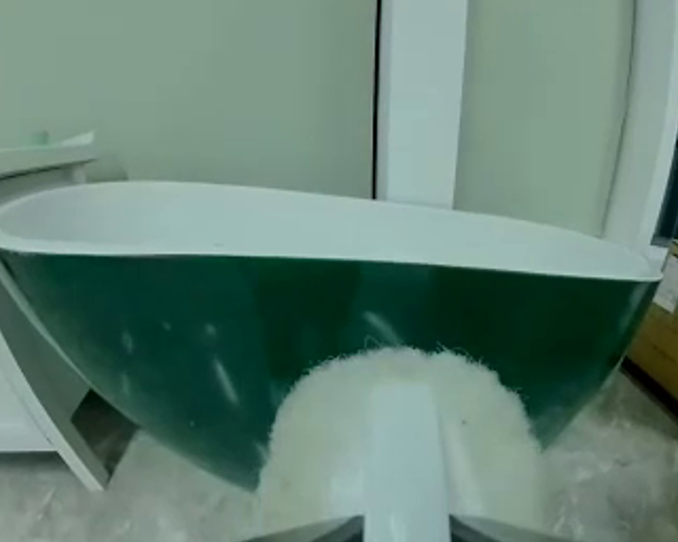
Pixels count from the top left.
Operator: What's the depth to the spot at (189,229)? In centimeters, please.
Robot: About 75.5 centimeters from the camera.
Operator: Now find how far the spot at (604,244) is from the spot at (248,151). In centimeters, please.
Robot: Best guess: 104.0 centimeters.
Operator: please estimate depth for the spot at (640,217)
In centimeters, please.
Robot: Depth: 93.6 centimeters.
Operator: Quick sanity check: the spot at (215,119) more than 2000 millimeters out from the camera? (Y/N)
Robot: N
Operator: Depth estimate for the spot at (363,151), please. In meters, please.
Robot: Its depth is about 1.019 meters.
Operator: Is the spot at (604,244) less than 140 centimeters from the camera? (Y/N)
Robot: Y
